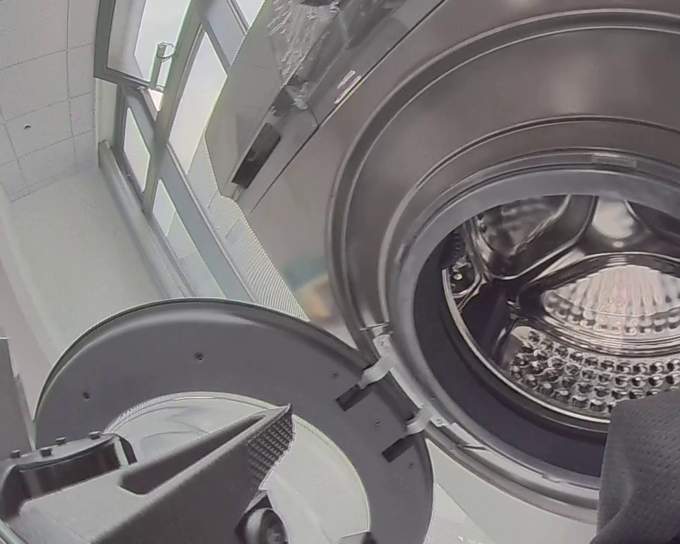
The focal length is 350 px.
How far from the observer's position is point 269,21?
9.45 inches

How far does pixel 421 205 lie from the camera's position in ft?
0.760

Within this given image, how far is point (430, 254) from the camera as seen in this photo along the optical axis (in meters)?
0.245

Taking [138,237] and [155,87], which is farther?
[138,237]

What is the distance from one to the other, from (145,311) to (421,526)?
1.229 feet

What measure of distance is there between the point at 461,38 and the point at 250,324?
292mm

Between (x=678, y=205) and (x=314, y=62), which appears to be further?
(x=314, y=62)

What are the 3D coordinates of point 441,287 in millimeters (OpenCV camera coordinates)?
(101, 16, 341)

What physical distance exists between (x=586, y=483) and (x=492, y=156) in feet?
1.058

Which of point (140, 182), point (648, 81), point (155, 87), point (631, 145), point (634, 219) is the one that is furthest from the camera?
point (140, 182)

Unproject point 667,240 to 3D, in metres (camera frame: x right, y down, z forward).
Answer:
(0.410, -0.031, 0.314)

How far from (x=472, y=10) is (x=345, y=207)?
17.9cm

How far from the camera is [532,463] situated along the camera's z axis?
295 mm

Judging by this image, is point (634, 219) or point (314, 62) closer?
point (314, 62)

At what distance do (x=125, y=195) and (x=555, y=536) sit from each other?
4237 mm

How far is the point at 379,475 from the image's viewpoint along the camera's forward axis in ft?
1.135

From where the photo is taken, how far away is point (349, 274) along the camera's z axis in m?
0.340

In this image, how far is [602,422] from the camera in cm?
29.1

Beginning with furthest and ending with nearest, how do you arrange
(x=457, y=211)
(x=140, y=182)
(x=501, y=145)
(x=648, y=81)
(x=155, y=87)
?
(x=140, y=182) > (x=155, y=87) > (x=457, y=211) > (x=501, y=145) > (x=648, y=81)

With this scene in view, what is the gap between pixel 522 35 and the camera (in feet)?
0.409

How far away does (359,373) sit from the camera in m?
0.346

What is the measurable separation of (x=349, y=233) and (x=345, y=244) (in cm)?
1.5

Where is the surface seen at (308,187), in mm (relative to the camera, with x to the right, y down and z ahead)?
(-28, -72, 300)
